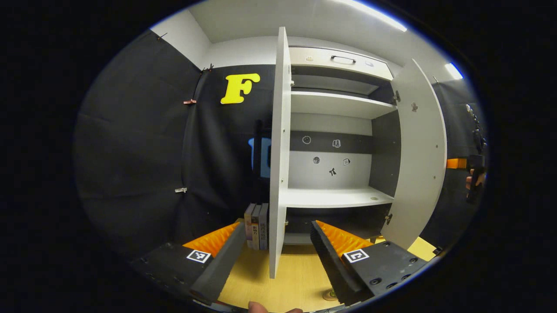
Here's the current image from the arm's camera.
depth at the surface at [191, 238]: 800 millimeters
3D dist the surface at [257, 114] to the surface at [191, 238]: 1244 millimeters
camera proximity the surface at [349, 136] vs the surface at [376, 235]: The surface at [376, 235]
